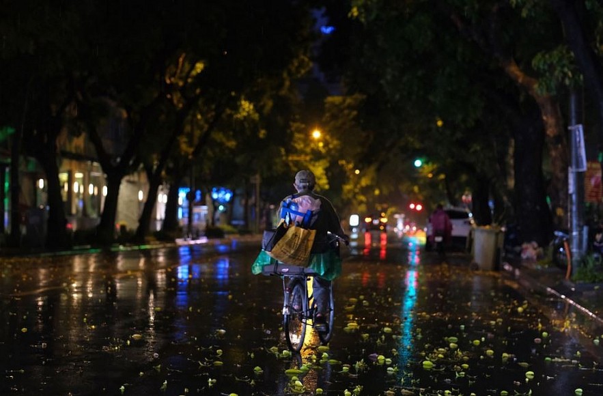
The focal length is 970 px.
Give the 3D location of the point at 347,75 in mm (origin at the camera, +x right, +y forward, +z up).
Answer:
(1923, 40031, 5077)

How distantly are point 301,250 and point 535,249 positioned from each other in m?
21.0

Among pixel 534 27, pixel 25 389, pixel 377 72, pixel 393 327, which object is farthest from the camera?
pixel 377 72

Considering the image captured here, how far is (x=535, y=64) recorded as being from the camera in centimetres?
2028

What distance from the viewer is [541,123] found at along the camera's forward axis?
32594 millimetres

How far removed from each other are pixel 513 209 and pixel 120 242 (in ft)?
58.3

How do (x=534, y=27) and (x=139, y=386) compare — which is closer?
(x=139, y=386)

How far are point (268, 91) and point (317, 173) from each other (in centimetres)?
2598

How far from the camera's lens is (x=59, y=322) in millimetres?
13055

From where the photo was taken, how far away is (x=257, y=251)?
39375 mm

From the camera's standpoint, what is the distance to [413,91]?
31828 mm

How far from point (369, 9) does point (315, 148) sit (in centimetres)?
4313

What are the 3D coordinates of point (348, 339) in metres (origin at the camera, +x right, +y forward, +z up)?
(0.59, 12.02, -1.76)

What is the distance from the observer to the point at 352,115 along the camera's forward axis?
5131cm

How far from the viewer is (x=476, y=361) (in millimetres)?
10555

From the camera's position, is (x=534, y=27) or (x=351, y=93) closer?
(x=534, y=27)

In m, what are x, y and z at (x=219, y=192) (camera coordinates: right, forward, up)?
(-6.04, 71.19, 0.38)

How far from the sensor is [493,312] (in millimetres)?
15922

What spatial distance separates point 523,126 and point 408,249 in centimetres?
1186

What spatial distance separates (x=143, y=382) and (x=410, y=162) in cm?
6531

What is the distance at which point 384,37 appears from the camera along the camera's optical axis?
30422 millimetres

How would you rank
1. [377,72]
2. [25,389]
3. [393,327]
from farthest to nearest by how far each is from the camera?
1. [377,72]
2. [393,327]
3. [25,389]

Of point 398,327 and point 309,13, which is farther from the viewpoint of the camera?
point 309,13
